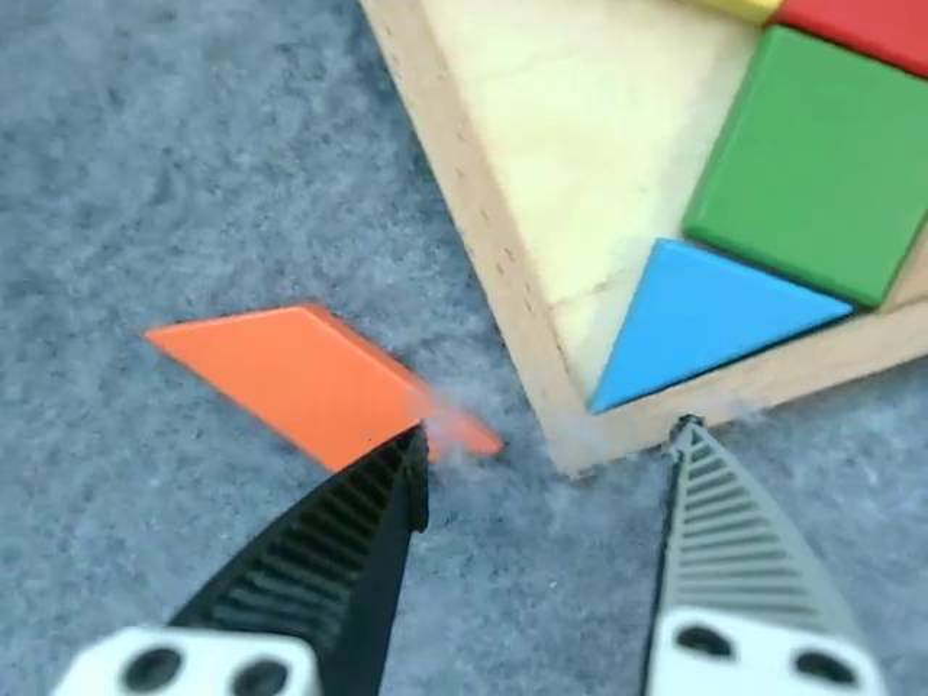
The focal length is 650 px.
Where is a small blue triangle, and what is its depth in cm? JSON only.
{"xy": [703, 311], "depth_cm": 11.7}
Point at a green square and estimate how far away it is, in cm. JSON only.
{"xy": [814, 187], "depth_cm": 10.8}
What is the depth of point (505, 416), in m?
0.133
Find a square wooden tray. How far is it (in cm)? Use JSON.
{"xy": [569, 116], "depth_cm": 11.9}
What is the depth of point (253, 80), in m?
0.130
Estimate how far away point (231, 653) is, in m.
0.073
